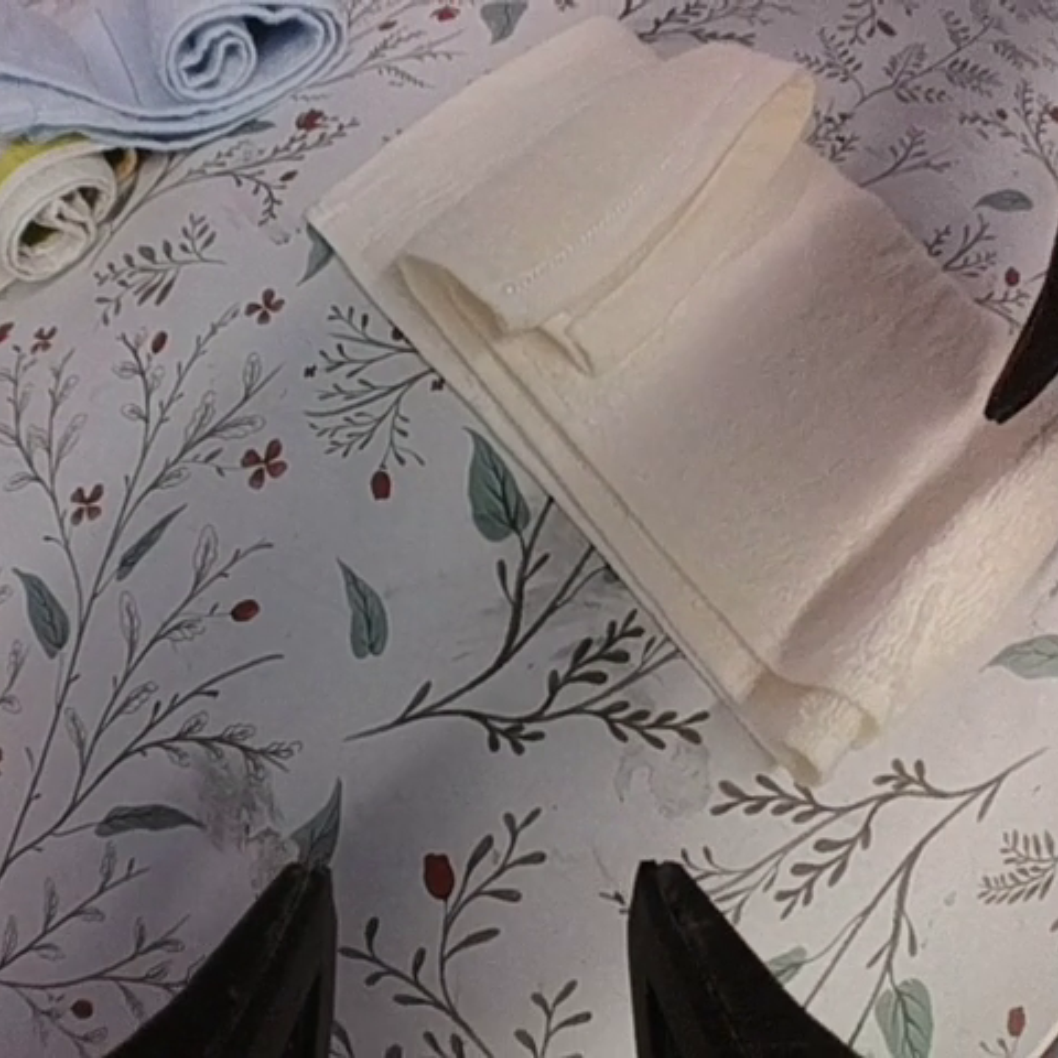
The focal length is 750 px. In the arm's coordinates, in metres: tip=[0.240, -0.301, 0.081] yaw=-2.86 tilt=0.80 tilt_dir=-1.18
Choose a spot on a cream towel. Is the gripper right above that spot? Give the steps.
Cream towel: at (730, 375)
Going straight down, the gripper lands at: (521, 850)
Gap right in the image ≈ 0.057 m
Gap up in the image ≈ 0.116 m
Image right, in the arm's axes = (cos(yaw), sin(yaw)) = (cos(-2.86), sin(-2.86)) = (-0.961, -0.278)
Image up, in the arm's axes = (-sin(yaw), cos(yaw)) = (0.278, -0.961)
Move = gap right · image right + gap up · image up = 0.057 · (-0.961, -0.278) + 0.116 · (0.278, -0.961) = (-0.023, -0.127) m
Goal = tip + move = (0.240, -0.301) + (-0.023, -0.127) = (0.217, -0.428) m
Length of the move = √((-0.023)² + (-0.127)²) = 0.129 m
Lined up (within 0.02 m)? 0.129 ≥ 0.02, so no
